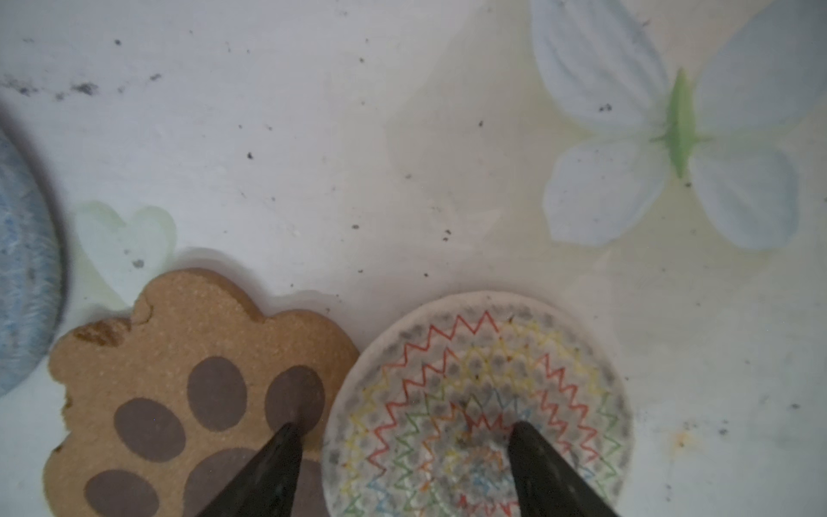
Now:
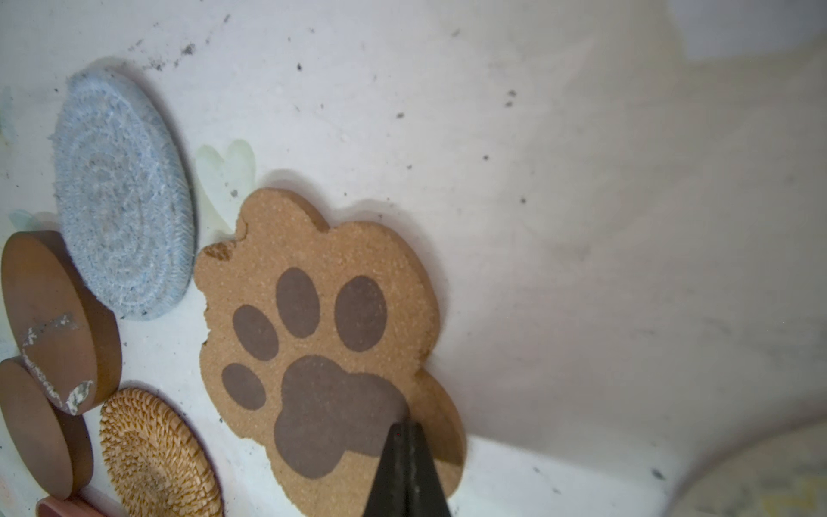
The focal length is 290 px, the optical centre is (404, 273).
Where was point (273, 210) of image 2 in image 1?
[194, 295]
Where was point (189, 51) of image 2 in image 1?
[86, 90]
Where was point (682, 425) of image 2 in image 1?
hidden
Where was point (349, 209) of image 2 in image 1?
[294, 300]
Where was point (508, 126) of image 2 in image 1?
[444, 255]
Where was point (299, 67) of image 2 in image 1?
[249, 156]
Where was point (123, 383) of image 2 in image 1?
out of view
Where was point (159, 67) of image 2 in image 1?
[25, 91]
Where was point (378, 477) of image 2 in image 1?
on the gripper
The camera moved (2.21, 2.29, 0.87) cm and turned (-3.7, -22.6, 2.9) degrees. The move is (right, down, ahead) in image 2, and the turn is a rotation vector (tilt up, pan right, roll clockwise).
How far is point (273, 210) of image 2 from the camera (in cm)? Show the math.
Match in image 1: (194, 295)
Lens distortion: small
Without the rotation = (194, 295) rotated by (3.7, 22.6, -2.9) degrees = (336, 280)
Shift in y = 280 - 210 = 70 px
Pixels from centre = 280 - 273 = 7 px
Depth = (focal length × move down - pixels from centre × move ahead) / shift = (290 × 2.29 - 7 × 0.87) / 70 = (664.1 - 6.09) / 70 = 658.01 / 70 = 9.4 cm
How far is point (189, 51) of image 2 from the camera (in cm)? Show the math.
Match in image 1: (86, 90)
Lens distortion: small, but non-square pixels can throw off triangulation
Estimated depth ≈ 11.1 cm
